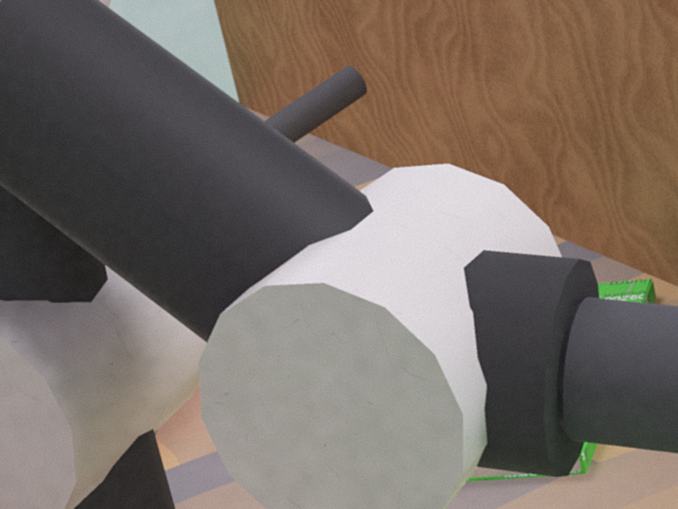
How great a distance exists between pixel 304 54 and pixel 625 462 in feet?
2.222

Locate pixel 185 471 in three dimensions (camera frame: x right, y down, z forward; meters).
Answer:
(-0.082, 0.116, 1.167)

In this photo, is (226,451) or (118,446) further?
(118,446)

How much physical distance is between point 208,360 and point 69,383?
9.5cm

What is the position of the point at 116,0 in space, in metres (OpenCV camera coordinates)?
(-0.343, -0.391, 3.363)

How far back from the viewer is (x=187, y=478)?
1.158m

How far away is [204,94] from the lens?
823 millimetres

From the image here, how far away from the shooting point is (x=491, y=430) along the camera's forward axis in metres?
0.771

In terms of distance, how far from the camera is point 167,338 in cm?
91.5

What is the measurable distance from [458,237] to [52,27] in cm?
17.3

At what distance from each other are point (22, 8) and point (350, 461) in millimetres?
213

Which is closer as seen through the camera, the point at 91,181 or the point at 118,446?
the point at 91,181

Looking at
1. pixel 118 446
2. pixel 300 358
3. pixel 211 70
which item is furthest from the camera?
pixel 211 70

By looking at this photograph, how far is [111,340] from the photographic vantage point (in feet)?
2.903

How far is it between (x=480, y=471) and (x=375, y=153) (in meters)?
0.559

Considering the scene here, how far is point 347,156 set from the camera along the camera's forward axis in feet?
5.370

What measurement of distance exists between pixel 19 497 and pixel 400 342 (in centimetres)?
21.0

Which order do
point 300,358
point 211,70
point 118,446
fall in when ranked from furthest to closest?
point 211,70 → point 118,446 → point 300,358

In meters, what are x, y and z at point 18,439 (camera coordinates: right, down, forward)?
(-0.127, 0.073, 0.865)

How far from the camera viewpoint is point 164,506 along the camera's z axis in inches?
36.72

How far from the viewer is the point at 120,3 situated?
3367 mm

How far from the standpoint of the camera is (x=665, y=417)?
0.758 metres
